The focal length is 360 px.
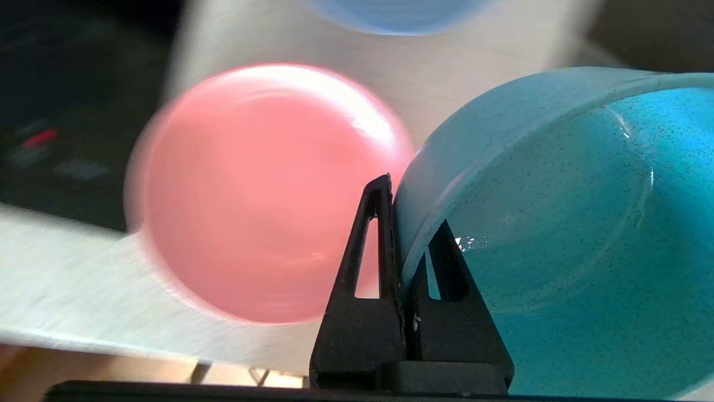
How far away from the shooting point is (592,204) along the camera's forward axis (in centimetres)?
16.2

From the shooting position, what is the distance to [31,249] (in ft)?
0.880

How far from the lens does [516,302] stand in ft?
0.583

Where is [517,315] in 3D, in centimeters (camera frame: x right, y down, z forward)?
(7.8, 5.3, 17.6)

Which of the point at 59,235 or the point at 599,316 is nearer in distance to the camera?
the point at 599,316

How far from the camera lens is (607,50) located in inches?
13.19

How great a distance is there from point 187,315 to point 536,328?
0.273 meters

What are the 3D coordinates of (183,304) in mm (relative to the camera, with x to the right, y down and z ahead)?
(-148, 83, 309)

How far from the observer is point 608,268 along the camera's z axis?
6.77 inches

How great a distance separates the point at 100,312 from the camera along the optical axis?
0.294 metres

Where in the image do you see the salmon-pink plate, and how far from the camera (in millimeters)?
(262, 190), 291 millimeters

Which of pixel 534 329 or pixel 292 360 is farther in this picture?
pixel 292 360

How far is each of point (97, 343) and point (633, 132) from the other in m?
0.388

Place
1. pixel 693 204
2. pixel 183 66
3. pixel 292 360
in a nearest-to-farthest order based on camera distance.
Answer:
pixel 693 204 → pixel 183 66 → pixel 292 360

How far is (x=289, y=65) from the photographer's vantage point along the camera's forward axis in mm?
272

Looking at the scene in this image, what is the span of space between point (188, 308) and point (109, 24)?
0.725 feet

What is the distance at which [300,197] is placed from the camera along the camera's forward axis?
29.6 centimetres

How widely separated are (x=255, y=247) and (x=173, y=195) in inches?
2.88
